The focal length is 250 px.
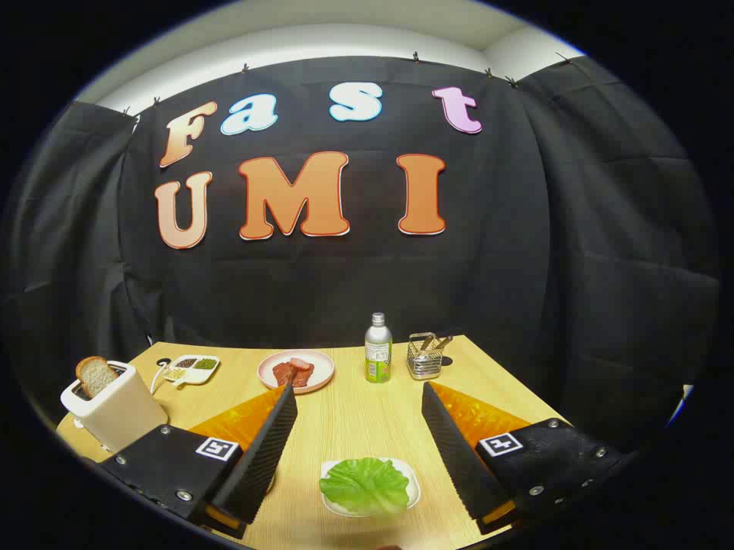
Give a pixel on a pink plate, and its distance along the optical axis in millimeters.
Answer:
(324, 374), 589 millimeters

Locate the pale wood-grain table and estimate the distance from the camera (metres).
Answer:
(352, 420), 0.422 metres

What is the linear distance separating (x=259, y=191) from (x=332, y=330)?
0.605 metres

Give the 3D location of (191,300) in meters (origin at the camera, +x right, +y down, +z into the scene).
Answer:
(-0.714, 0.112, 0.837)

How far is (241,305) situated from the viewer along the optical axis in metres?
0.833

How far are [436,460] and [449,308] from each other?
0.626m

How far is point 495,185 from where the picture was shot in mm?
768

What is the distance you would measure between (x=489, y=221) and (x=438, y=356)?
573mm

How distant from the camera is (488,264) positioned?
82.5cm

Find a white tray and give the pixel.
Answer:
(414, 499)

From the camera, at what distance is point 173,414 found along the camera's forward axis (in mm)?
342

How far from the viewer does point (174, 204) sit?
2.433ft

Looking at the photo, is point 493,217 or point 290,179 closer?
point 290,179

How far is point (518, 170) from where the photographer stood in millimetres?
723

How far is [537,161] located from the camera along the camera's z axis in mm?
688

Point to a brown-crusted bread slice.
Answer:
(95, 375)

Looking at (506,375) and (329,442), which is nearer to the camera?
(329,442)

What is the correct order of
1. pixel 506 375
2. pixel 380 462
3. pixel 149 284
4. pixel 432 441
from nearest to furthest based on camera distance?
pixel 380 462, pixel 432 441, pixel 506 375, pixel 149 284

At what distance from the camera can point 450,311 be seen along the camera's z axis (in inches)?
33.74

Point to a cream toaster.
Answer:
(112, 409)

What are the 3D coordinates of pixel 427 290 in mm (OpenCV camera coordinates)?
(205, 60, 838)

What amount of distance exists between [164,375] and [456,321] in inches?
38.68
